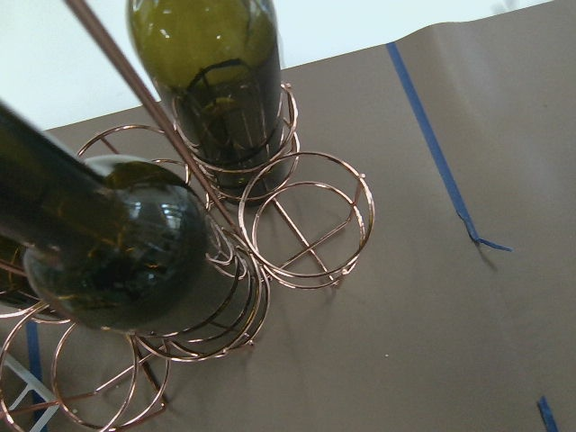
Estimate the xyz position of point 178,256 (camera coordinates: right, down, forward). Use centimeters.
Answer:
(-4.1, 1.4, 15.6)

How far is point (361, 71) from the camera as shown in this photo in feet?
1.422

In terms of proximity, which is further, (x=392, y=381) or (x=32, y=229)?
(x=392, y=381)

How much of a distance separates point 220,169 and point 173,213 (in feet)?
0.463

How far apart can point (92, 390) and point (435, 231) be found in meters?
0.329

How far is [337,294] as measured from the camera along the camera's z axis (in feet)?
1.207

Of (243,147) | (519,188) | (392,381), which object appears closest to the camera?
(243,147)

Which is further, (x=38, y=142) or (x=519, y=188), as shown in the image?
(x=519, y=188)

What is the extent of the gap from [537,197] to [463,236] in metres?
0.081

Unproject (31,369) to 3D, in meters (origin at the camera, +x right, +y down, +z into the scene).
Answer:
(-0.223, 0.131, 0.361)

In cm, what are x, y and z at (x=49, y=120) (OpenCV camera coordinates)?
(-26.0, -10.7, 45.6)

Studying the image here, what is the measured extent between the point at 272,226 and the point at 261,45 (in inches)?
8.14

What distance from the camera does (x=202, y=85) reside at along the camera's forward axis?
209 millimetres

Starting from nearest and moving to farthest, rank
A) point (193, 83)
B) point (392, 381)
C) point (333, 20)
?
point (193, 83) → point (392, 381) → point (333, 20)

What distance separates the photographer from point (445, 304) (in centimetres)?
36.1

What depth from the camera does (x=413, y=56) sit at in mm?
436

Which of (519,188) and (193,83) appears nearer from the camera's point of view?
(193,83)

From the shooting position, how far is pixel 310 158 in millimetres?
407

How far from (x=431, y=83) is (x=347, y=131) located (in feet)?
0.334

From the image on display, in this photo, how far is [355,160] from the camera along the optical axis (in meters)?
0.404

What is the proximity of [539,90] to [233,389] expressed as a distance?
1.336 feet

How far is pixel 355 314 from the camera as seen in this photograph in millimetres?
362

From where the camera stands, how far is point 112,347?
0.363 metres
